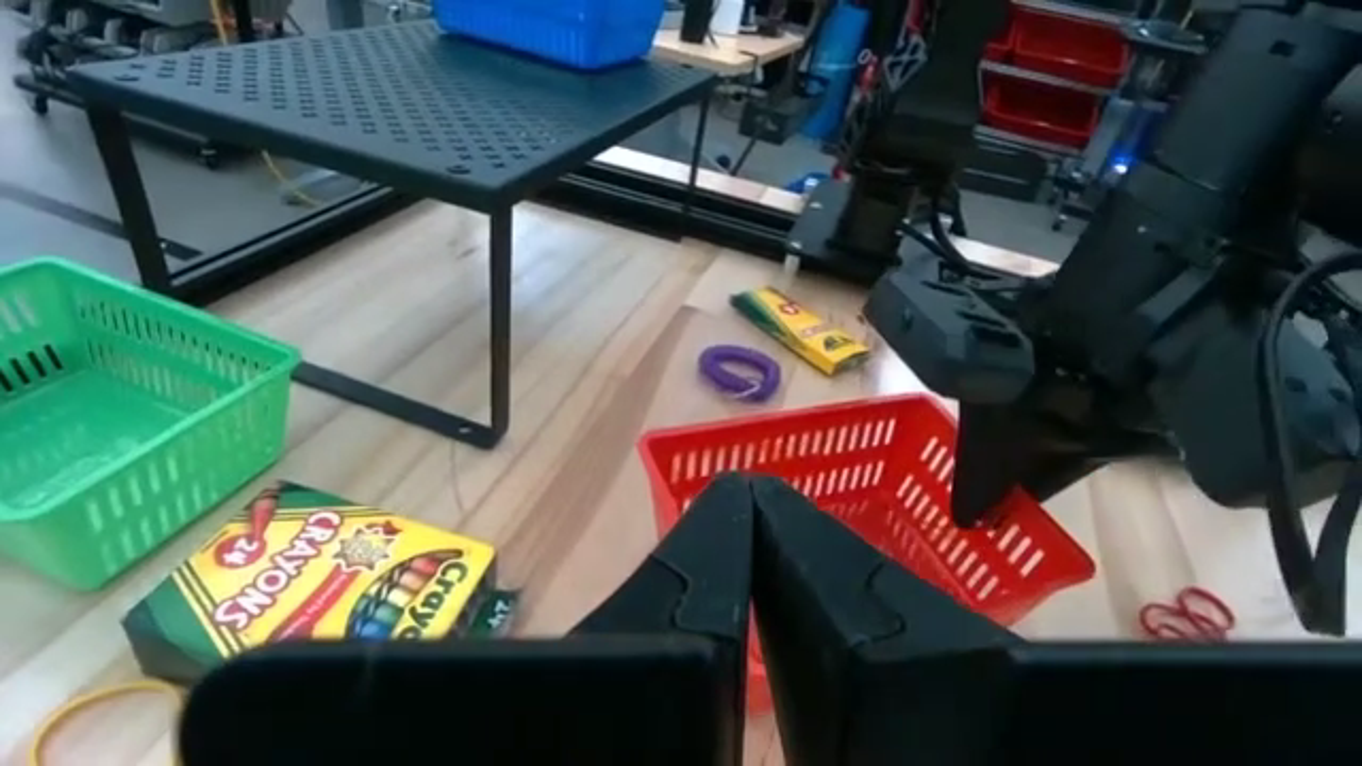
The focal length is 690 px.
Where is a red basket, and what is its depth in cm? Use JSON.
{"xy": [1071, 50], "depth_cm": 337.0}
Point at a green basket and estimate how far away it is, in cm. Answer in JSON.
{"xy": [143, 386], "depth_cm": 33.2}
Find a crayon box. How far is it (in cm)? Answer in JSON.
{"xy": [320, 567], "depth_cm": 24.5}
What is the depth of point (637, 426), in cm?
38.0
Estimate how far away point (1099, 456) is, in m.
0.256
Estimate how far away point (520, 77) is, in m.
0.407
